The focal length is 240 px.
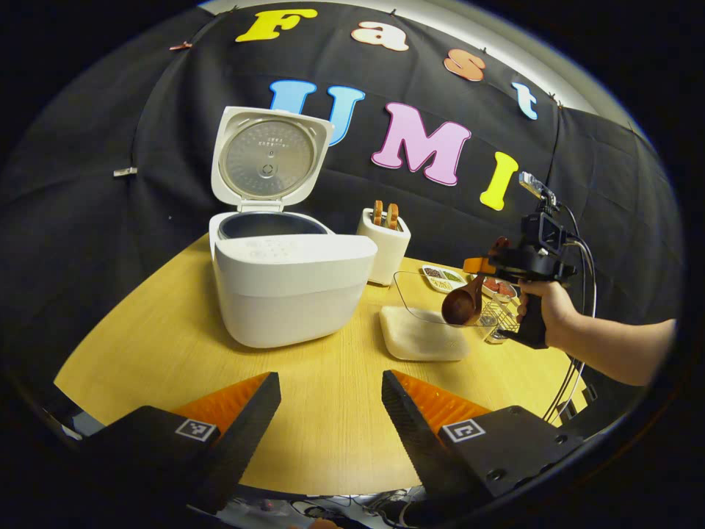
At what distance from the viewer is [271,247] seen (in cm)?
25.1

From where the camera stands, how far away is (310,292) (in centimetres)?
28.3

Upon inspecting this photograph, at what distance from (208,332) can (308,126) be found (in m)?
0.483

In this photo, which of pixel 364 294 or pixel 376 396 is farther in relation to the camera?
pixel 364 294

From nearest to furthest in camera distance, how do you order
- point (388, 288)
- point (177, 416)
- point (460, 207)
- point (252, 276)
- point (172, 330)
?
point (177, 416), point (252, 276), point (172, 330), point (388, 288), point (460, 207)

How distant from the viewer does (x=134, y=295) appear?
30.9 centimetres

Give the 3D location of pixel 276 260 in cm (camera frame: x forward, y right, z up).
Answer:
(23.9, -8.0, 0.5)

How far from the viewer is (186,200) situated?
0.667 metres

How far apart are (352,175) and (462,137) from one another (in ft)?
1.594

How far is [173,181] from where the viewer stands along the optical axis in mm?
611

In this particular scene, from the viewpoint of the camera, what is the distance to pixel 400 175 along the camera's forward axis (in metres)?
0.781

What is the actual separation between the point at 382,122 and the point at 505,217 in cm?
70.9

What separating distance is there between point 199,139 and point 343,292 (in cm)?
77.2

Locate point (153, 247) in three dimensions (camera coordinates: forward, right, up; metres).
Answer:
(0.666, -0.761, 0.080)

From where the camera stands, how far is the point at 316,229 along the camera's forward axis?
46.0 cm

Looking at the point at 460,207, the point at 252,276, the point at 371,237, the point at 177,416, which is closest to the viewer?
the point at 177,416

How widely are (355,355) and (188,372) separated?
10.46 inches

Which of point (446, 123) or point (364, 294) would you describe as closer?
point (364, 294)

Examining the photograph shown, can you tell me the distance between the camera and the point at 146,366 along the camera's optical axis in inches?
8.03

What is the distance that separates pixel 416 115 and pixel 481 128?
0.289 m

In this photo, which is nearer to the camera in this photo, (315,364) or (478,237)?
(315,364)

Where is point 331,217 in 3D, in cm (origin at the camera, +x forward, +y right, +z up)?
(81.6, -7.2, 19.1)

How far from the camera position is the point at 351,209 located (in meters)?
0.816
